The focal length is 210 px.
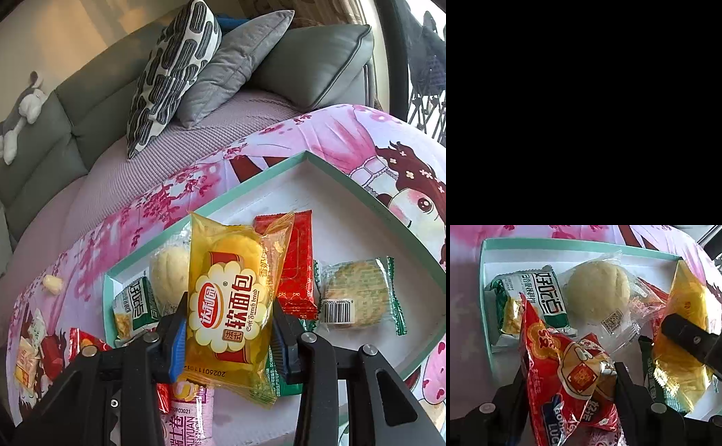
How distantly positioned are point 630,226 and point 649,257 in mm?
91

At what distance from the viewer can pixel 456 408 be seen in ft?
0.42

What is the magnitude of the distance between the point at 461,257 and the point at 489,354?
0.378ft

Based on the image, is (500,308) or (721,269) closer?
(500,308)

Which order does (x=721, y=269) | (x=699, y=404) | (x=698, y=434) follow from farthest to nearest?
(x=721, y=269) → (x=699, y=404) → (x=698, y=434)

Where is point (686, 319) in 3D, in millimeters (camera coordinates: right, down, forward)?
(69, -9, 136)

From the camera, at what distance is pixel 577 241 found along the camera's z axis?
0.21 metres

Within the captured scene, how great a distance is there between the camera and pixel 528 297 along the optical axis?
15.5cm

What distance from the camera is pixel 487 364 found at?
0.15 metres

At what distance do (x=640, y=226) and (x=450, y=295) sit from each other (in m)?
0.33

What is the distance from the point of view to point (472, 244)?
0.600 ft

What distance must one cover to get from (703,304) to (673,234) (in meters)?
0.34

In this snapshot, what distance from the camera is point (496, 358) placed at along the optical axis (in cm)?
15.3

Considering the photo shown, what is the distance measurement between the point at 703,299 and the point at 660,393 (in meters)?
0.09

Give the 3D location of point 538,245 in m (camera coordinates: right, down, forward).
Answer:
(-0.045, -0.087, 0.190)

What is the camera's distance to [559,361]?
0.322ft

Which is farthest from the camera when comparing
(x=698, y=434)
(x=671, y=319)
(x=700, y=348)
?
(x=671, y=319)

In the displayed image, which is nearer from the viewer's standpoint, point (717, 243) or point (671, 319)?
point (671, 319)

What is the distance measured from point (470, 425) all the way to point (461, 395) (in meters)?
0.08

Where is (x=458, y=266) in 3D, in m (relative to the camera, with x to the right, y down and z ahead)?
(-0.120, -0.063, 0.168)

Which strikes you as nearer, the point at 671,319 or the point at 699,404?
the point at 671,319

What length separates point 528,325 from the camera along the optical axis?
3.89 inches

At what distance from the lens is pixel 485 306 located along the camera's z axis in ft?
0.48
